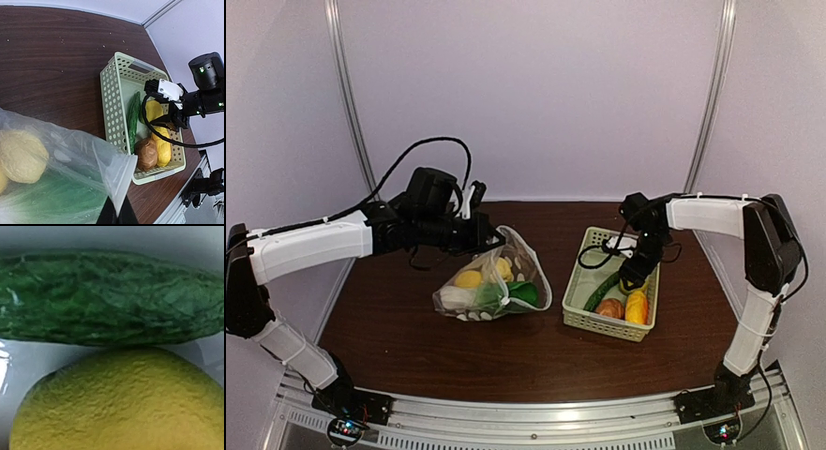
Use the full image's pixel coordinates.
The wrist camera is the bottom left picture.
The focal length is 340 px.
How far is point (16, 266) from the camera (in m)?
0.08
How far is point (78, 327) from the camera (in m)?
0.09
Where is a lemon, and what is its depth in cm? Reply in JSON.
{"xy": [130, 439], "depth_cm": 7.3}
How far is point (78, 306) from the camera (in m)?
0.09
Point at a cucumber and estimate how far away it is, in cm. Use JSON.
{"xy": [35, 299], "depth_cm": 8.3}
